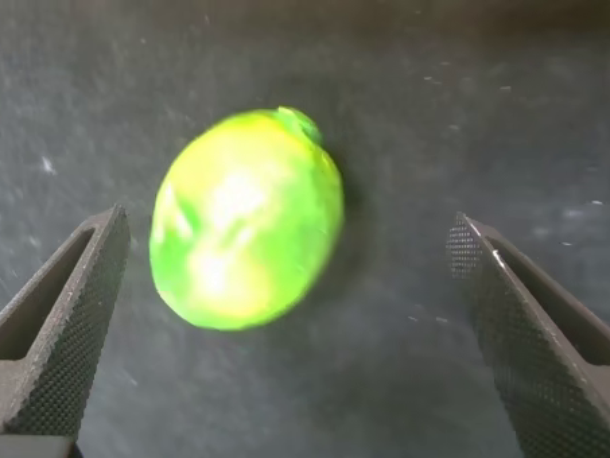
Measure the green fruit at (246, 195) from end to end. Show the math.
Real size ≈ 7.0 cm
Edge pixels: (246, 113), (246, 326)
Size in the image = 326 − 113 = 213 px
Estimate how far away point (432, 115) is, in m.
0.170
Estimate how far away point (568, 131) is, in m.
0.165
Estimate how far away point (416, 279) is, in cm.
18.8
